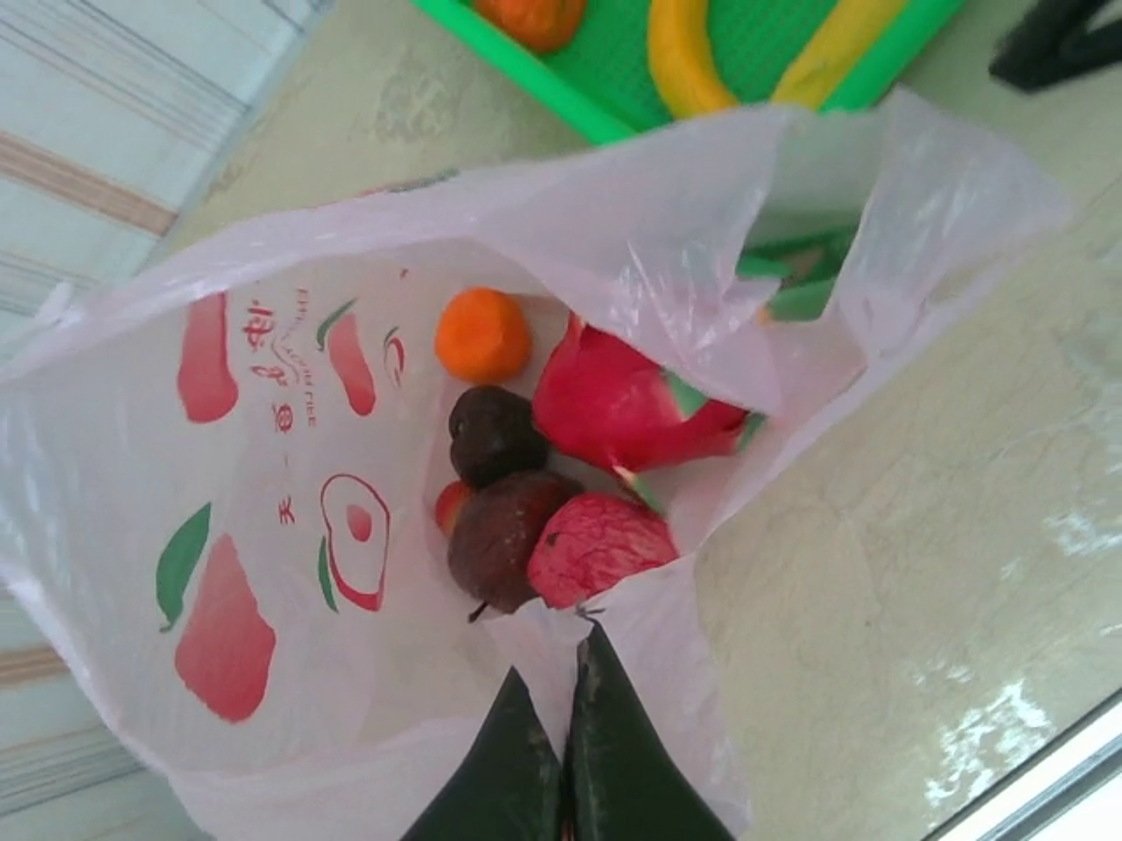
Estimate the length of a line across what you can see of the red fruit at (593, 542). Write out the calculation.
Real size: about 6.9 cm
Opposite edges: (529, 571), (657, 514)
Size in pixels = sqrt((657 - 529)^2 + (571 - 514)^2) = 140 px
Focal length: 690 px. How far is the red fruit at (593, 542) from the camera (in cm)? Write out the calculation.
Depth = focal length * real size / size in pixels = 690 * 6.9 / 140 = 34.0 cm
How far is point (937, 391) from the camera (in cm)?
33.2
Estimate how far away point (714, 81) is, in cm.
36.0
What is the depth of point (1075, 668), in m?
0.293
